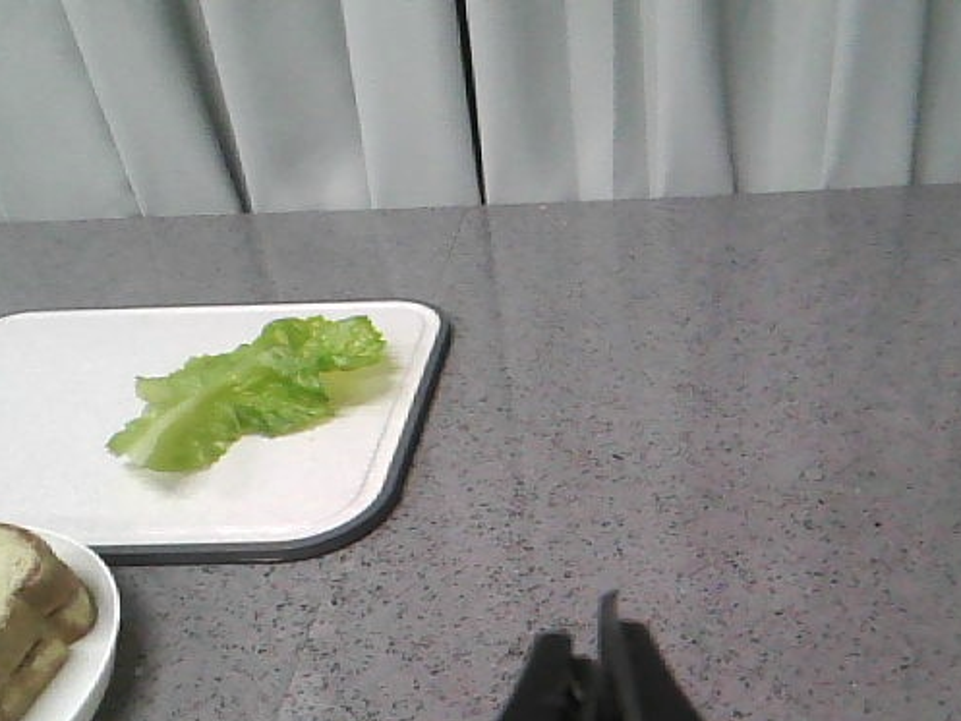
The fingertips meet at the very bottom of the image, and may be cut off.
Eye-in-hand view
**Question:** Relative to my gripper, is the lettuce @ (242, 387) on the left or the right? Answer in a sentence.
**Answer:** To reach the lettuce @ (242, 387), the hand has to go left.

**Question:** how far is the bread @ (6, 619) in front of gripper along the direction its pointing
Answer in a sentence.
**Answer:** To be level with the bread @ (6, 619), the gripper must still advance 198 mm.

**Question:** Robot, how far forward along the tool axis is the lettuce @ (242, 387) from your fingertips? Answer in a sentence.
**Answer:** The approach depth from the fingertips to the lettuce @ (242, 387) is about 383 mm.

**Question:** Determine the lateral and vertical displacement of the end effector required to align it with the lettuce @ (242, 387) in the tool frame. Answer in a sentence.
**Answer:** The alignment correction needed for the lettuce @ (242, 387) in gripper coordinates is 182 mm left and 79 mm down.

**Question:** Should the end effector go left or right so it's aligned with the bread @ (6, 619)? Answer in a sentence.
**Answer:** The lateral correction needed for the bread @ (6, 619) is to the left.

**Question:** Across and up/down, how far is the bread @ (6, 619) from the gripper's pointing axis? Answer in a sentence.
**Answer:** The alignment correction needed for the bread @ (6, 619) in the gripper's own frame is 207 mm left and 108 mm down.

